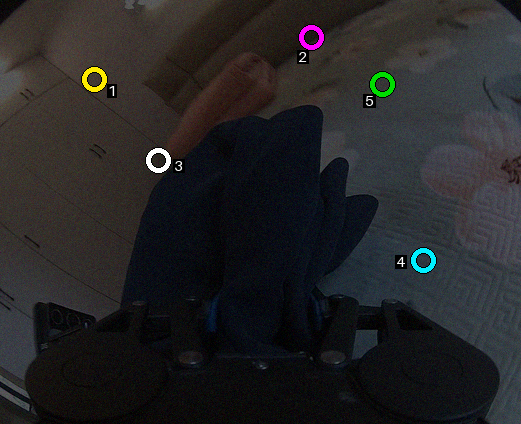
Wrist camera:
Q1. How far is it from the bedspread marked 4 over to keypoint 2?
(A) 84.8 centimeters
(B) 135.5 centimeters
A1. B

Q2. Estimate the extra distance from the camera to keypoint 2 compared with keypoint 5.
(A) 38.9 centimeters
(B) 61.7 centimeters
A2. B

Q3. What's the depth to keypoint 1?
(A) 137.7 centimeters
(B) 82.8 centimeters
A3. A

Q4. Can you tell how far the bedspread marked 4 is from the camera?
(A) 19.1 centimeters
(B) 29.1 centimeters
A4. A

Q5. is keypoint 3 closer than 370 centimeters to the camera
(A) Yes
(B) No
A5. A

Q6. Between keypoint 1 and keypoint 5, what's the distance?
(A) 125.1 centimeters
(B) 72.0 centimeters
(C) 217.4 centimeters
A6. C

